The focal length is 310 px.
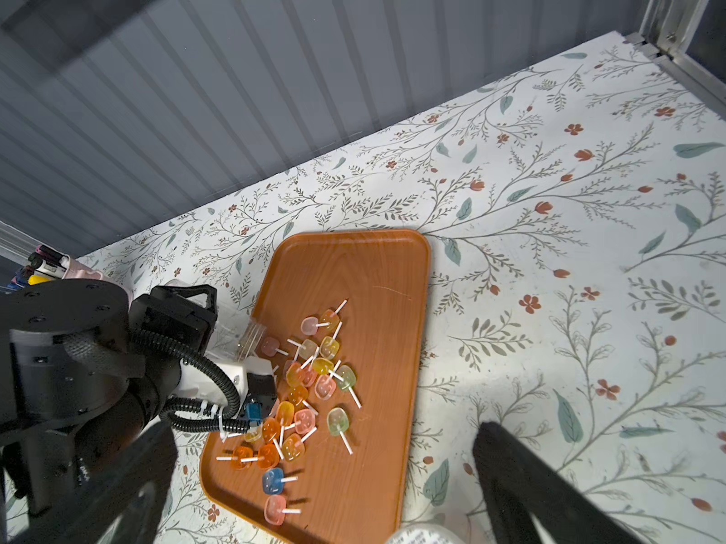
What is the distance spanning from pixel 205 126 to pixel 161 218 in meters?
0.264

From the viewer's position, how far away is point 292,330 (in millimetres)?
371

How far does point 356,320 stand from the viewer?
0.349 meters

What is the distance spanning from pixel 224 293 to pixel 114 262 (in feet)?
1.210

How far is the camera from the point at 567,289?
30.0 cm

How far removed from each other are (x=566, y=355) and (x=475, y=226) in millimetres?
147

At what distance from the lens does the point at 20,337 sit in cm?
13.4

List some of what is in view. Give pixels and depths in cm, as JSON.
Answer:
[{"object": "candies", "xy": [326, 387], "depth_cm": 32.1}]

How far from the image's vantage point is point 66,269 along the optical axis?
1.423ft

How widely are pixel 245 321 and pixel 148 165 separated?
35.2 centimetres

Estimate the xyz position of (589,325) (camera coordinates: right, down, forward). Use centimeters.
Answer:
(18.7, 4.2, 28.1)

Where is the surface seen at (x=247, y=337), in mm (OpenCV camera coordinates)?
(-150, 78, 374)

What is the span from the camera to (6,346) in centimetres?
13.5

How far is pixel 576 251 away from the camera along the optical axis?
0.313 meters

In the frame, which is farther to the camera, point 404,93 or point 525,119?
point 404,93

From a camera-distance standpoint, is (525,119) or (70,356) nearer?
(70,356)

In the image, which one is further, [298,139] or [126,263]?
[126,263]

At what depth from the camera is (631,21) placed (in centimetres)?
43.0
